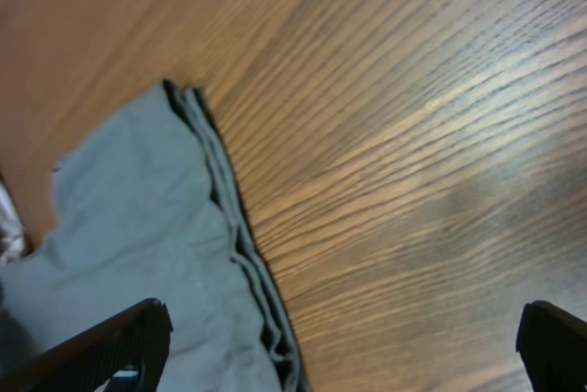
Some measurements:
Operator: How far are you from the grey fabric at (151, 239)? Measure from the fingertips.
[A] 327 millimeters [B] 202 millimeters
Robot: A
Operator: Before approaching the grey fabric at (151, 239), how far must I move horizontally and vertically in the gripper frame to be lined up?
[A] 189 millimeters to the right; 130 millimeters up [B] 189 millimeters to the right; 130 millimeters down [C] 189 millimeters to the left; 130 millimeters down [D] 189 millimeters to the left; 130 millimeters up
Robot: C
